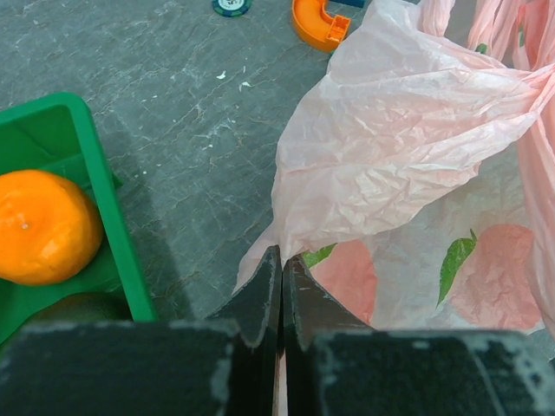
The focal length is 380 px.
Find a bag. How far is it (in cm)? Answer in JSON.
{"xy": [500, 249], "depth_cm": 22.6}
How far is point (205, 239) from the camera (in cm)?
30.2
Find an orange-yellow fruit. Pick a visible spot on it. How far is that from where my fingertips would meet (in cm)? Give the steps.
Where the fingertips would meet: pixel (283, 255), depth ≈ 14.9 cm
Orange-yellow fruit: pixel (33, 230), depth ≈ 24.2 cm
Forward = object depth - fingertip depth = 24.2 - 14.9 = 9.3 cm
Right of the fingertips ≈ -16.4 cm
Down from the fingertips ≈ -0.5 cm
Total distance = sqrt(forward^2 + right^2 + down^2) = sqrt(9.3^2 + (-16.4)^2 + (-0.5)^2) = 18.9 cm
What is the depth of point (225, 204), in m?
0.313
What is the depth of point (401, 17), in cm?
13.4
